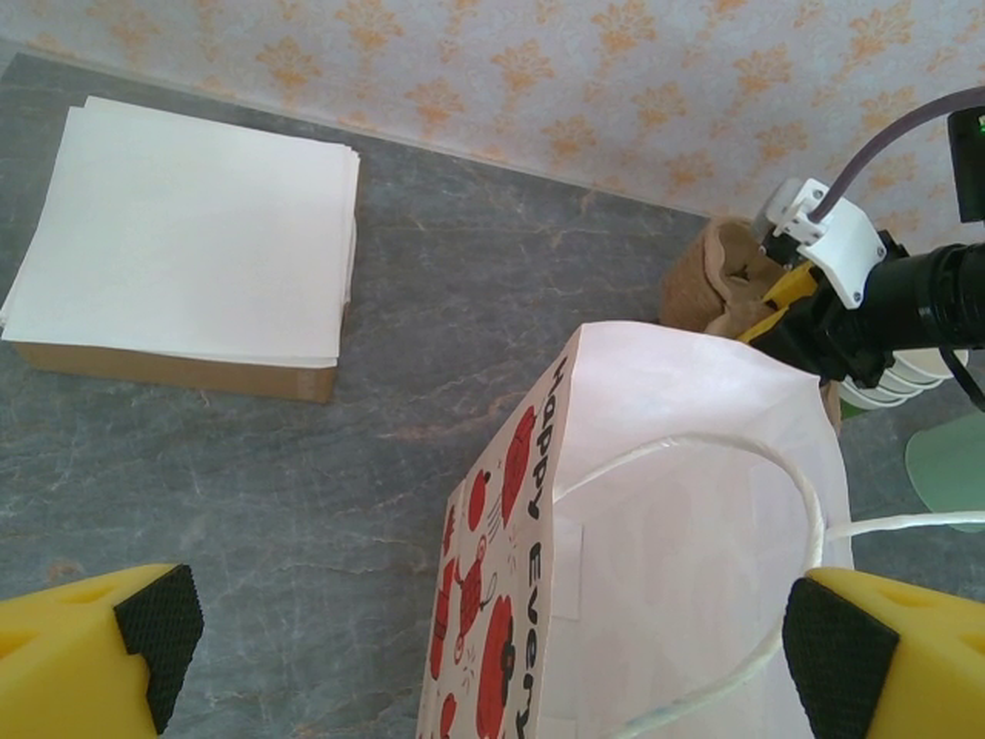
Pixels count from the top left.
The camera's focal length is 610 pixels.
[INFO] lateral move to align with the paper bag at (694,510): 11 cm right
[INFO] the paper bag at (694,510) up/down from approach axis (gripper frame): 14 cm down
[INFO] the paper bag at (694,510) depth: 32 cm
